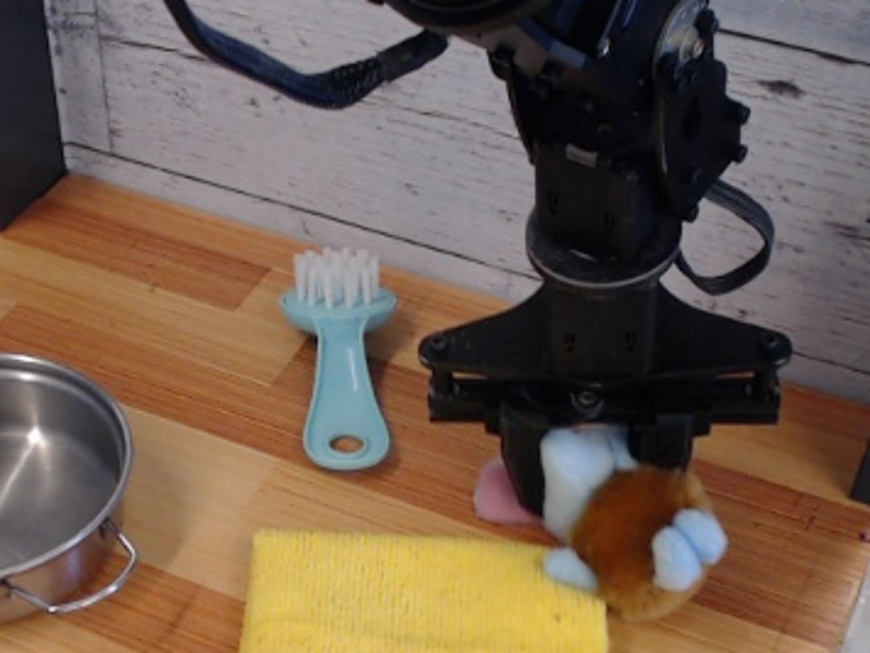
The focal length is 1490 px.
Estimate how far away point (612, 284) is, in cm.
37.5
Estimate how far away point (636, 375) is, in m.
0.413
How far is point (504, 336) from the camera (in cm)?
42.9
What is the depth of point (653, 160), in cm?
35.7
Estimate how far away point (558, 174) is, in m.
0.366
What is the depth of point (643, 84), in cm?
32.7
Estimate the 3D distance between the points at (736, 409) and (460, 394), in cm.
8.0
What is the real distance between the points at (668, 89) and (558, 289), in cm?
7.5
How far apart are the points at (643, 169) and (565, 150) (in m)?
0.019
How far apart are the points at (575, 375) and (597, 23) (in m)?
0.130
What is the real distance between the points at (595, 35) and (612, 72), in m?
0.011
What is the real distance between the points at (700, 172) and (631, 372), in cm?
6.7
